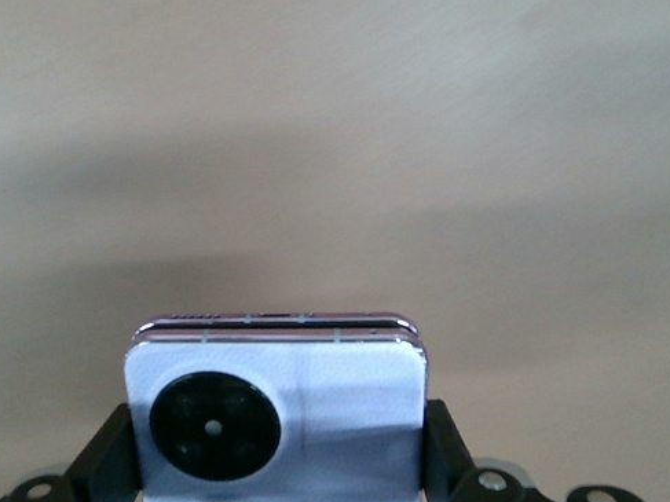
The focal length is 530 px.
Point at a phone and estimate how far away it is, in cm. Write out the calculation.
Location: (278, 422)
Opposite edges: (135, 431), (421, 431)
Span in the image = 421 - 135 = 286 px
True span ≈ 7.4 cm
Distance = focal length · true span / span in the image = 530 · 7.4 / 286 = 13.7 cm
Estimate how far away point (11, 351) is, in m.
0.288
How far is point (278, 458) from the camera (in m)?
0.138
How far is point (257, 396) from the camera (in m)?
0.132
